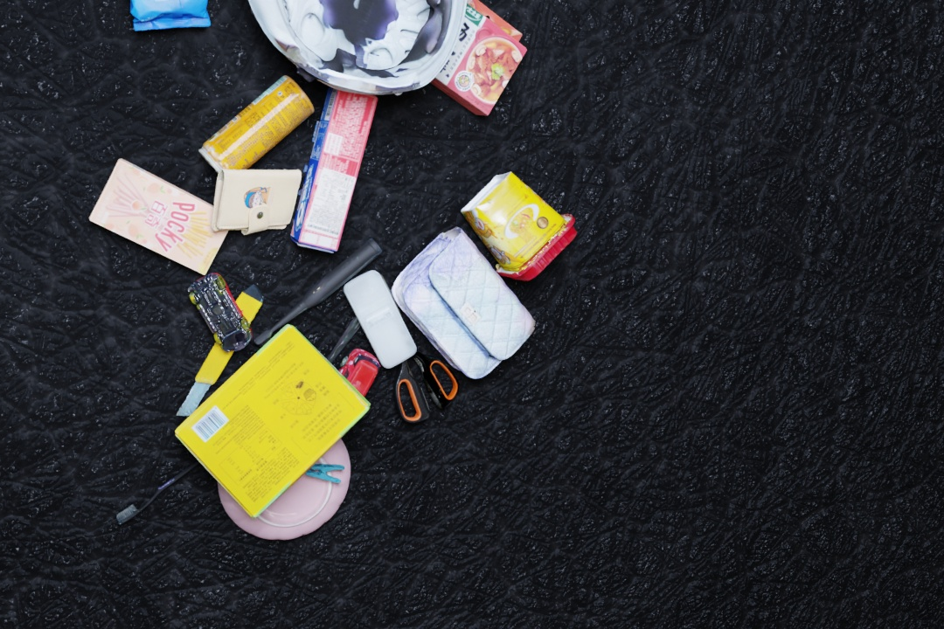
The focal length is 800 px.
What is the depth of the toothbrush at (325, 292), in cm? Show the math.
Edges: (258, 344), (378, 243)
True span across the line of sight: about 21.3 cm
Apparent span = sqrt((378 - 258)^2 + (344 - 243)^2) = 157 px
Depth = focal length * true span / apparent span = 800 * 21.3 / 157 = 108.5 cm
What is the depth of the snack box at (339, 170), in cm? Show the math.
Edges: (351, 92), (310, 249)
True span across the line of sight: about 20.9 cm
Apparent span = sqrt((351 - 310)^2 + (249 - 92)^2) = 162 px
Depth = focal length * true span / apparent span = 800 * 20.9 / 162 = 103.2 cm
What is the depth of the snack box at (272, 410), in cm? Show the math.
Edges: (213, 476), (331, 363)
True span across the line of sight: about 21.7 cm
Apparent span = sqrt((331 - 213)^2 + (476 - 363)^2) = 163 px
Depth = focal length * true span / apparent span = 800 * 21.7 / 163 = 106.5 cm
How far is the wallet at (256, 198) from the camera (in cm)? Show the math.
Edges: (213, 201), (296, 201)
True span across the line of sight: about 10.4 cm
Apparent span = 296 - 213 = 83 px
Depth = focal length * true span / apparent span = 800 * 10.4 / 83 = 100.2 cm
